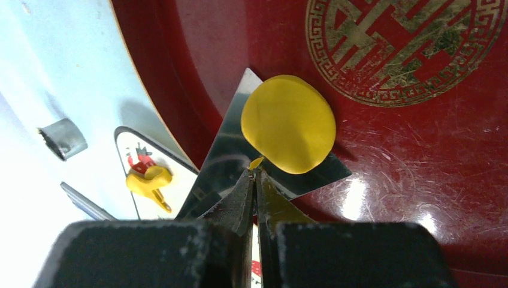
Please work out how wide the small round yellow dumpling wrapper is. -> 2.1 inches.
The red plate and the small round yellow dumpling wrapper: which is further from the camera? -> The small round yellow dumpling wrapper.
